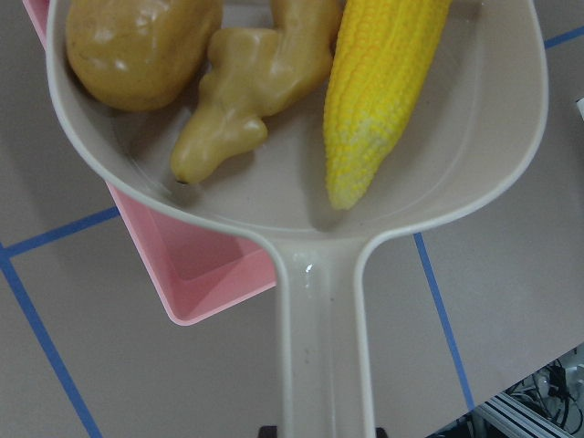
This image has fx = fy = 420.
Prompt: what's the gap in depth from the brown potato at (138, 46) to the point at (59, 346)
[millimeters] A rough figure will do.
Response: With the brown potato at (138, 46) set to zero depth, the point at (59, 346) sits at 246 mm.

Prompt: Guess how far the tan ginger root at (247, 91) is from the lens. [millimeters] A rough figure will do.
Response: Seen from the camera, the tan ginger root at (247, 91) lies at a depth of 175 mm.

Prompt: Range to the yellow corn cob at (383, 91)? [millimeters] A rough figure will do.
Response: In this image, the depth of the yellow corn cob at (383, 91) is roughly 174 mm.

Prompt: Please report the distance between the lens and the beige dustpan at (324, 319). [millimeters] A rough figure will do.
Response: As far as I can tell, the beige dustpan at (324, 319) is 133 mm from the camera.

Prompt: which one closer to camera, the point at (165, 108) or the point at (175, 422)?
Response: Comparing the point at (165, 108) and the point at (175, 422), the smaller distance from the camera belongs to the point at (165, 108).

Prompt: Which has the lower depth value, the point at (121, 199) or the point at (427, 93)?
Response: Of the point at (121, 199) and the point at (427, 93), the camera is closer to the point at (427, 93).

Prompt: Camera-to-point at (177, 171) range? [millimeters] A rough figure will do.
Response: The distance from the camera to the point at (177, 171) is 173 mm.

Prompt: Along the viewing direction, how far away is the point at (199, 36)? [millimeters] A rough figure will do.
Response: The depth of the point at (199, 36) is 180 mm.

